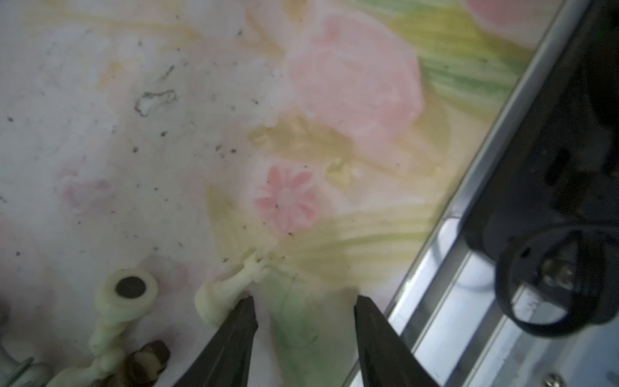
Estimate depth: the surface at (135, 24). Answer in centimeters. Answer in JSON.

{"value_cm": 9.1}

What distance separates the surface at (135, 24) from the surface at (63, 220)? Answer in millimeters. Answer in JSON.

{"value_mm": 85}

